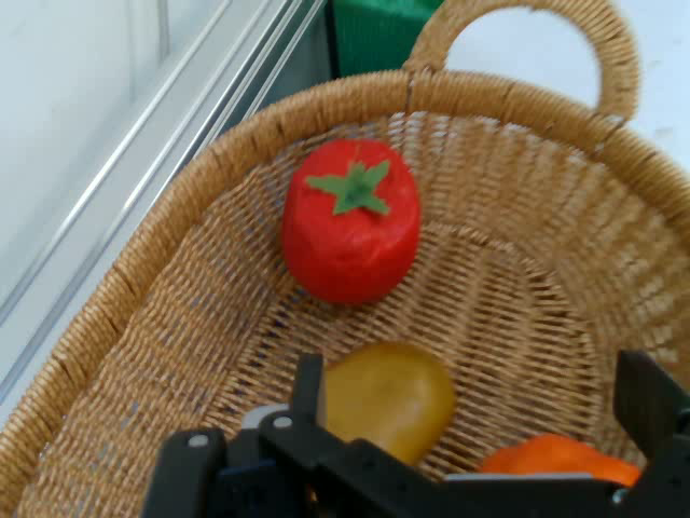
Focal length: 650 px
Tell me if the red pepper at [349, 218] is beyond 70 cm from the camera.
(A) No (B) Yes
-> A
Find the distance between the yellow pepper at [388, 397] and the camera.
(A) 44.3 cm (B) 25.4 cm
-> B
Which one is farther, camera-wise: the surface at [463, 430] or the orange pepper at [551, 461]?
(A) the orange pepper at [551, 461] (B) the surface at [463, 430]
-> B
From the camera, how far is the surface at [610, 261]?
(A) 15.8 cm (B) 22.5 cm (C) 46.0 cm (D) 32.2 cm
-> D
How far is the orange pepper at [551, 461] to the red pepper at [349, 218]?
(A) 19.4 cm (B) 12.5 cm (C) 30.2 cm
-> B
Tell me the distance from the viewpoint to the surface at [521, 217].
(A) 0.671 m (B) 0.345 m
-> B
